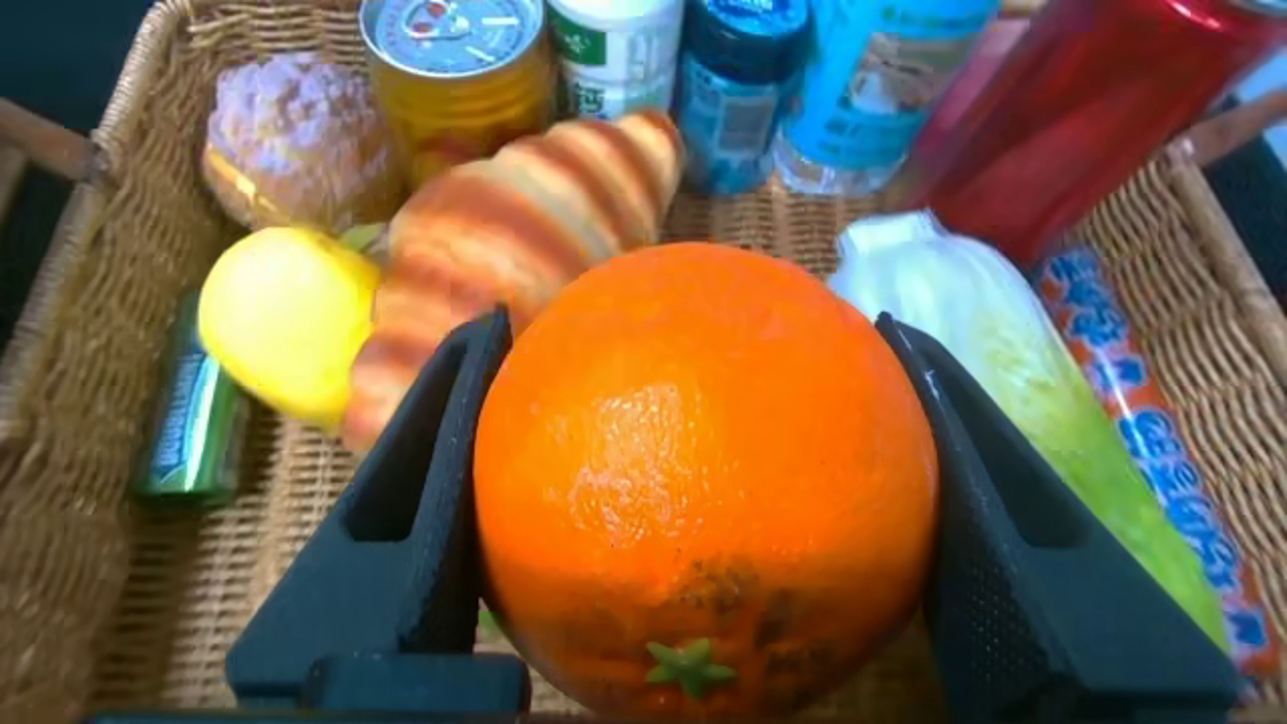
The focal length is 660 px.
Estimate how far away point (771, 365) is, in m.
0.086
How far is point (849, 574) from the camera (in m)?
0.083
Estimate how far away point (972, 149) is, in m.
0.235
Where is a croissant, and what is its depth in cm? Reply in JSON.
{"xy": [529, 214], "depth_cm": 18.2}
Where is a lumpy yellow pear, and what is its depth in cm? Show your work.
Location: (288, 292)
Edges: (257, 396), (312, 232)
Span in the image = sqrt((312 - 257)^2 + (396 - 232)^2) = 173 px
Real span ≈ 5.6 cm
Distance = focal length * real span / span in the image = 660 * 5.6 / 173 = 21.4 cm
